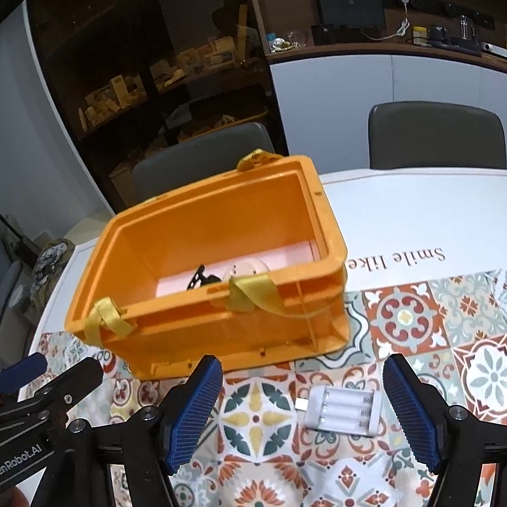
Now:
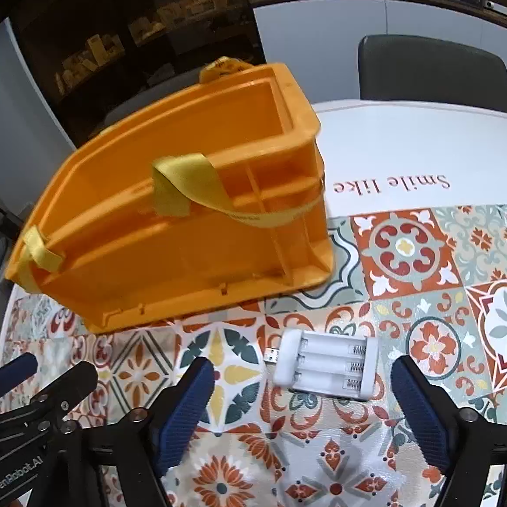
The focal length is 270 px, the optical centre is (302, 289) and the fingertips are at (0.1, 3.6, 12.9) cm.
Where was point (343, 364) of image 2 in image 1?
[356, 410]
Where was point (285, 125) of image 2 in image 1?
[318, 236]
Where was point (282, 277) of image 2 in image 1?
[309, 344]
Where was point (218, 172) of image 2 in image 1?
[277, 287]
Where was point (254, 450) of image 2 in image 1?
[287, 475]
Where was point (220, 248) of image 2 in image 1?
[266, 326]
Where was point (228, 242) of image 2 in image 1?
[273, 323]
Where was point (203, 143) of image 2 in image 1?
[238, 222]
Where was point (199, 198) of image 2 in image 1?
[263, 305]
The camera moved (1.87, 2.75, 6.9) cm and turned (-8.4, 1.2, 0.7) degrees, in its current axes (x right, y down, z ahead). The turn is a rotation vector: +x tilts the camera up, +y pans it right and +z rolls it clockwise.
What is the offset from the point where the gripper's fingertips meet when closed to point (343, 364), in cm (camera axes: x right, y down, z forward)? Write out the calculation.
Match in image 1: (356, 410)
Lens distortion: too large to triangulate
Estimated depth ≈ 19.8 cm
Right of the camera ≈ 3.1 cm
Down from the camera ≈ 5.7 cm
From the fingertips = (right, down, depth) - fingertips = (3.1, 5.7, 19.8) - (0.1, 3.6, 12.9) = (3.0, 2.1, 6.9) cm
Between the fingers? no
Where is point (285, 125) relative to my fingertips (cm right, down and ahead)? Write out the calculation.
Match in image 1: (318, 236)
Lens distortion: too large to triangulate
Estimated depth ≈ 14.9 cm
Right of the camera ≈ -1.1 cm
Down from the camera ≈ -10.5 cm
From the fingertips = (right, down, depth) - fingertips = (-1.1, -10.5, 14.9) - (0.1, 3.6, 12.9) = (-1.2, -14.1, 2.0) cm
Between the fingers? no
